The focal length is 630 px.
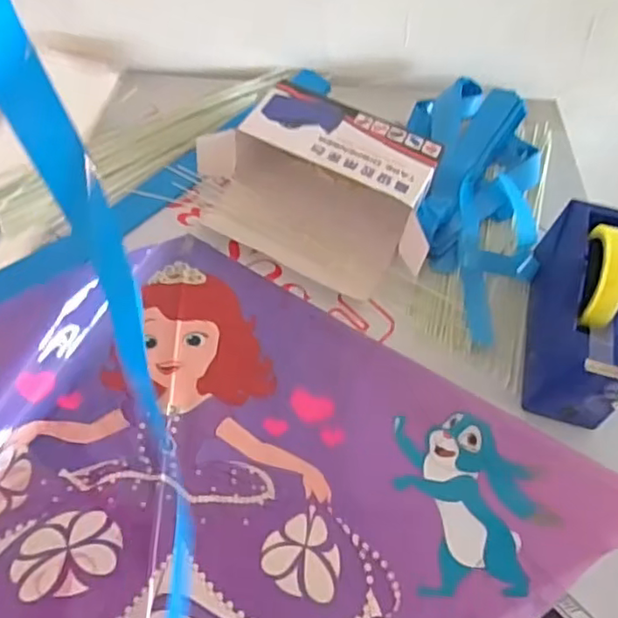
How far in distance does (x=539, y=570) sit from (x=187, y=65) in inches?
28.10

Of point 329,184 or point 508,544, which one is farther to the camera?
point 329,184

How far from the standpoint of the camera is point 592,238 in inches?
24.24

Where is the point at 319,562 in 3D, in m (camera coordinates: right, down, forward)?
(0.008, 0.209, 0.537)

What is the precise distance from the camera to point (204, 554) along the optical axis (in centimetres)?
52.9

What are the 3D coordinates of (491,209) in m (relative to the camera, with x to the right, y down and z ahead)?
(0.212, -0.117, 0.744)

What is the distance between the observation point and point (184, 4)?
80.0cm

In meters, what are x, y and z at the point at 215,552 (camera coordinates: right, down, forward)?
(-0.078, 0.200, 0.531)

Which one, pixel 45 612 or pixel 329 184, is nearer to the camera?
pixel 45 612

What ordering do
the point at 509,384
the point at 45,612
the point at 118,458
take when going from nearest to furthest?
the point at 45,612
the point at 118,458
the point at 509,384

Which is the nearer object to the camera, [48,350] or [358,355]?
[48,350]

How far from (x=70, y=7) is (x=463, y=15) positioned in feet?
1.625

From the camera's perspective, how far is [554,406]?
0.597m

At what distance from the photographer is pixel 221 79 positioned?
823mm

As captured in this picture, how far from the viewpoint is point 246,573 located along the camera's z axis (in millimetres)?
526

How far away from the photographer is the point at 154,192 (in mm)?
711

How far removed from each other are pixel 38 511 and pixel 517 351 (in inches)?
18.54

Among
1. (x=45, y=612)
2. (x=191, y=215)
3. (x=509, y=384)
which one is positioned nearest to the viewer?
(x=45, y=612)

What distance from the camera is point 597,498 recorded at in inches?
22.83

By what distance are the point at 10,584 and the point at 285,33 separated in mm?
694

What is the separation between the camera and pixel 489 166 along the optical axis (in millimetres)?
768

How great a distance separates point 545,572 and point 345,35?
645mm

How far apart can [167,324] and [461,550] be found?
1.109 ft
